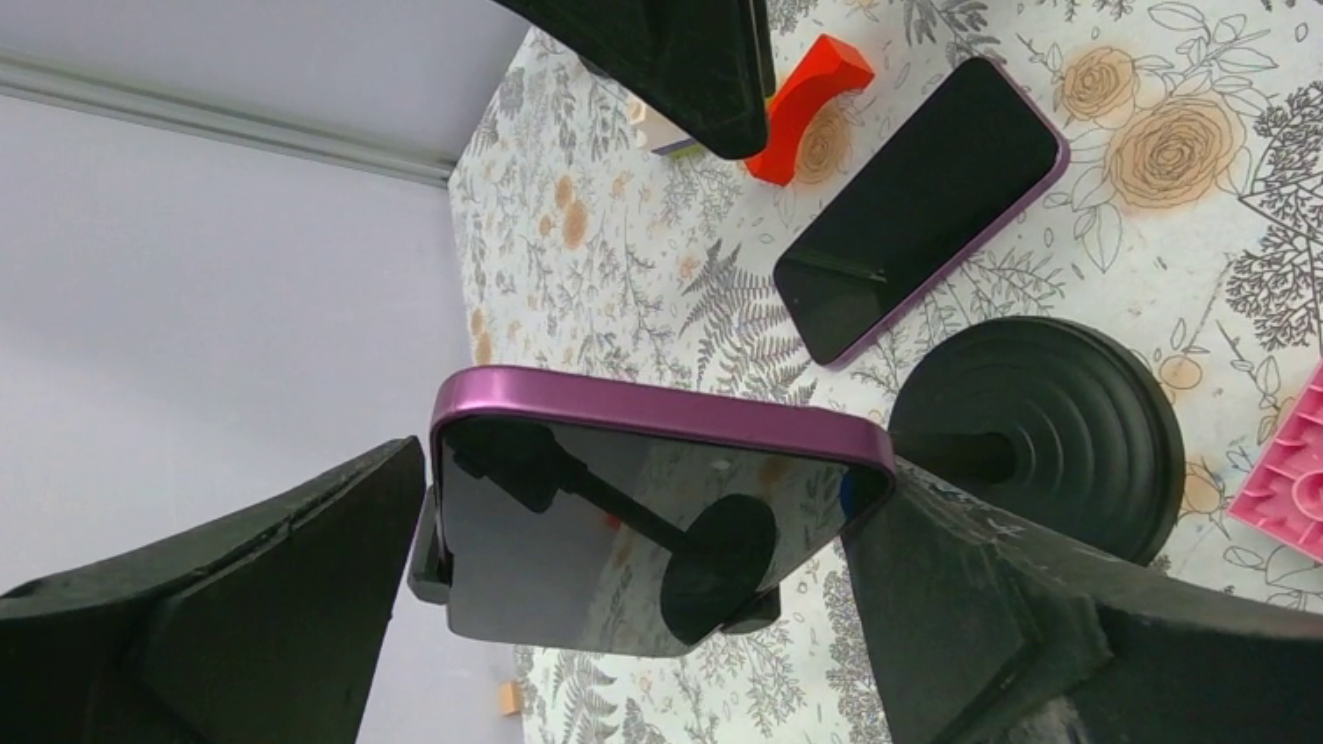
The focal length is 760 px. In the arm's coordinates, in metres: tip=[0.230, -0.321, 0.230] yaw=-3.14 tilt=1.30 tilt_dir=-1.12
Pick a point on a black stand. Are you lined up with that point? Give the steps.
Black stand: at (1036, 418)
Where the gripper would land if it went straight down: (1124, 483)
Gap right in the image ≈ -0.028 m
Gap up in the image ≈ 0.025 m
Image right, in the arm's axes = (cos(yaw), sin(yaw)) = (cos(-3.14), sin(-3.14)) = (-1.000, -0.002)
Image up, in the arm's axes = (-sin(yaw), cos(yaw)) = (0.002, -1.000)
Move = gap right · image right + gap up · image up = -0.028 · (-1.000, -0.002) + 0.025 · (0.002, -1.000) = (0.028, -0.025) m
Target = tip + move = (0.230, -0.321) + (0.028, -0.025) = (0.258, -0.346) m
Length of the move = √(0.028² + (-0.025)²) = 0.038 m
Lined up (within 0.02 m)? 0.038 ≥ 0.02, so no
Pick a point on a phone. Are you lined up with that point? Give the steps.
Phone: at (972, 158)
Where the gripper would land if it went straight down: (1124, 483)
Gap right in the image ≈ -0.046 m
Gap up in the image ≈ 0.138 m
Image right, in the arm's axes = (cos(yaw), sin(yaw)) = (cos(-3.14), sin(-3.14)) = (-1.000, -0.002)
Image up, in the arm's axes = (-sin(yaw), cos(yaw)) = (0.002, -1.000)
Move = gap right · image right + gap up · image up = -0.046 · (-1.000, -0.002) + 0.138 · (0.002, -1.000) = (0.046, -0.138) m
Target = tip + move = (0.230, -0.321) + (0.046, -0.138) = (0.276, -0.459) m
Length of the move = √(0.046² + (-0.138)²) = 0.145 m
Lined up (within 0.02 m)? 0.145 ≥ 0.02, so no
